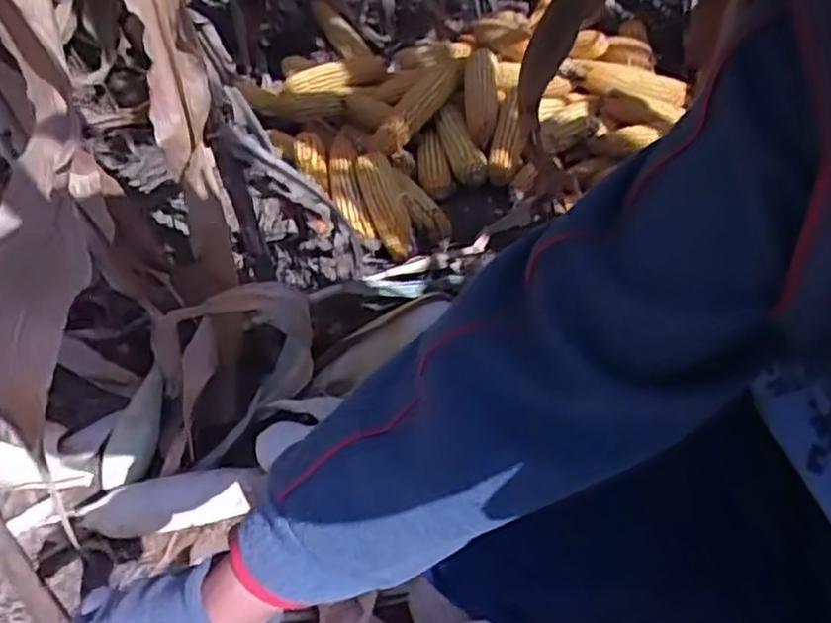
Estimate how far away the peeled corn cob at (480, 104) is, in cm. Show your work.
Edges: (479, 48), (482, 149)
Real size ≈ 16.9 cm
Apparent size = √((482 − 479)² + (149 − 48)²) = 101 px
Focal length ≈ 720 px
Depth = focal length × real size ÷ apparent size = 720 × 16.9 ÷ 101 = 120.5 cm
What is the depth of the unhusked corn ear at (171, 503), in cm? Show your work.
Edges: (79, 520), (264, 484)
Real size ≈ 20.4 cm
Apparent size = √((264 − 79)² + (520 − 484)²) = 188 px
Depth = focal length × real size ÷ apparent size = 720 × 20.4 ÷ 188 = 78.1 cm
